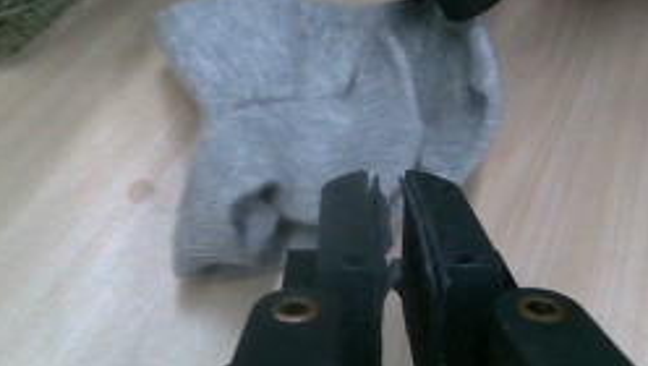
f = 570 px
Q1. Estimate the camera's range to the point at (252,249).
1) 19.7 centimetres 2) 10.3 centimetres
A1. 2

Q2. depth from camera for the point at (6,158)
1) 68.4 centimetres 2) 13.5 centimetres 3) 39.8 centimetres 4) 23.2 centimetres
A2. 2

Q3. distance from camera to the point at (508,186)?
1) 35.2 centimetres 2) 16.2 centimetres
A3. 2

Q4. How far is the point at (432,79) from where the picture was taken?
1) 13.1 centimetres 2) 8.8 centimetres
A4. 1

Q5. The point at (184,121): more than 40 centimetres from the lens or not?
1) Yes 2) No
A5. 2

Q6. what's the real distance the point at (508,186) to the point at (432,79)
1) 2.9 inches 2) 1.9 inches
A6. 2

